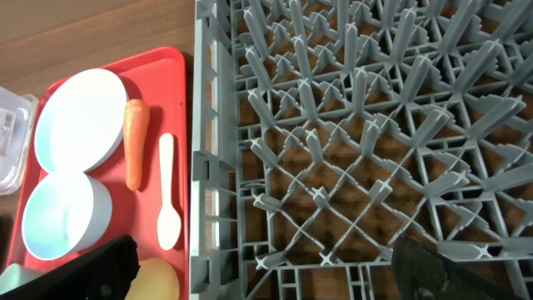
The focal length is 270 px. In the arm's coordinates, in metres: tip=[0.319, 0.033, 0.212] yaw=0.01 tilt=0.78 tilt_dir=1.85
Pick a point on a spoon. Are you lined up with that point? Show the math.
Spoon: at (168, 196)
Spot straight below the gripper: (313, 242)
Gap right in the image ≈ -0.184 m
Gap up in the image ≈ 0.054 m
Image right, in the arm's axes = (cos(yaw), sin(yaw)) = (cos(0.01), sin(0.01)) = (1.000, 0.010)
Image up, in the arm's axes = (-sin(yaw), cos(yaw)) = (-0.010, 1.000)
Move = gap right × image right + gap up × image up = -0.184 × (1.000, 0.010) + 0.054 × (-0.010, 1.000) = (-0.185, 0.052) m
Target = tip + move = (0.319, 0.033) + (-0.185, 0.052) = (0.134, 0.085) m
Length of the move = √((-0.185)² + 0.052²) = 0.192 m
Lined up (within 0.02 m)? 0.192 ≥ 0.02, so no
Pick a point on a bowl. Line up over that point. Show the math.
Bowl: at (58, 220)
Spot straight below the gripper: (313, 242)
Gap right in the image ≈ -0.366 m
Gap up in the image ≈ 0.024 m
Image right, in the arm's axes = (cos(yaw), sin(yaw)) = (cos(0.01), sin(0.01)) = (1.000, 0.010)
Image up, in the arm's axes = (-sin(yaw), cos(yaw)) = (-0.010, 1.000)
Move = gap right × image right + gap up × image up = -0.366 × (1.000, 0.010) + 0.024 × (-0.010, 1.000) = (-0.366, 0.020) m
Target = tip + move = (0.319, 0.033) + (-0.366, 0.020) = (-0.047, 0.053) m
Length of the move = √((-0.366)² + 0.020²) = 0.367 m
Already lined up (within 0.02 m)? 0.367 ≥ 0.02, so no
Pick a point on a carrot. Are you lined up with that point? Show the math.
Carrot: at (135, 142)
Spot straight below the gripper: (313, 242)
Gap right in the image ≈ -0.241 m
Gap up in the image ≈ 0.129 m
Image right, in the arm's axes = (cos(yaw), sin(yaw)) = (cos(0.01), sin(0.01)) = (1.000, 0.010)
Image up, in the arm's axes = (-sin(yaw), cos(yaw)) = (-0.010, 1.000)
Move = gap right × image right + gap up × image up = -0.241 × (1.000, 0.010) + 0.129 × (-0.010, 1.000) = (-0.242, 0.127) m
Target = tip + move = (0.319, 0.033) + (-0.242, 0.127) = (0.077, 0.160) m
Length of the move = √((-0.242)² + 0.127²) = 0.273 m
Lined up (within 0.02 m)? 0.273 ≥ 0.02, so no
